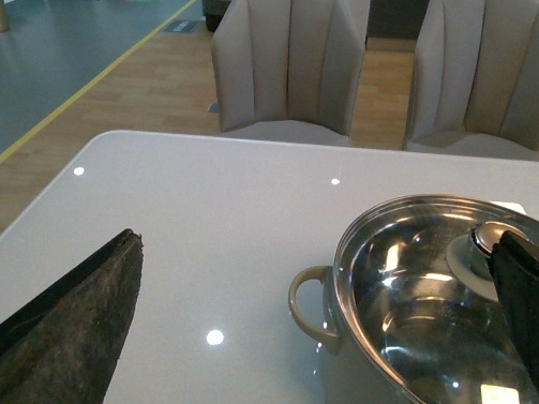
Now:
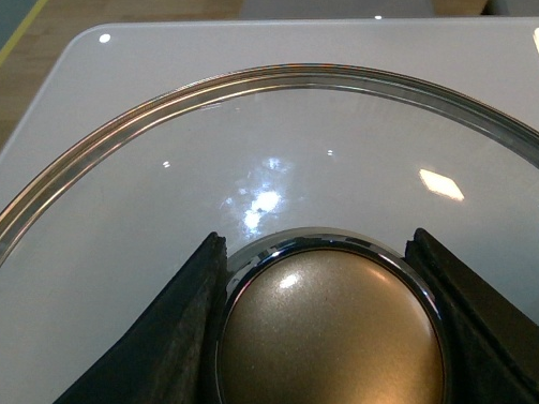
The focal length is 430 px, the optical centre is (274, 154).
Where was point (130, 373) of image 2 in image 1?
on the gripper
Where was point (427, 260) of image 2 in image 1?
on the gripper
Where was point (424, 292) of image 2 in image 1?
on the gripper
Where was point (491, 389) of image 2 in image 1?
on the gripper
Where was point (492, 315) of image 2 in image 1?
on the gripper
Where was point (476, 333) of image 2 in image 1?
on the gripper
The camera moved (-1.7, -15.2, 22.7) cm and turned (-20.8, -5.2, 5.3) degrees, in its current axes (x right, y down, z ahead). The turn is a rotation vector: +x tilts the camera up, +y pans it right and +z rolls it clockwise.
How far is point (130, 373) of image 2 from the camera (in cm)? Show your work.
Same point in image 1: it moves with the camera, so can't triangulate
Depth ≈ 6.1 cm
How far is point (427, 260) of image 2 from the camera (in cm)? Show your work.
Same point in image 1: it moves with the camera, so can't triangulate
Depth ≈ 8.5 cm
